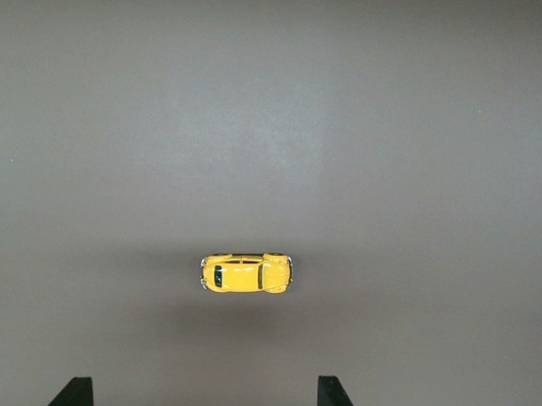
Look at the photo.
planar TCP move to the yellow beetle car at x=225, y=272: 0.5 cm right, 0.3 cm up
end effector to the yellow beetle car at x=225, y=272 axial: 26.4 cm
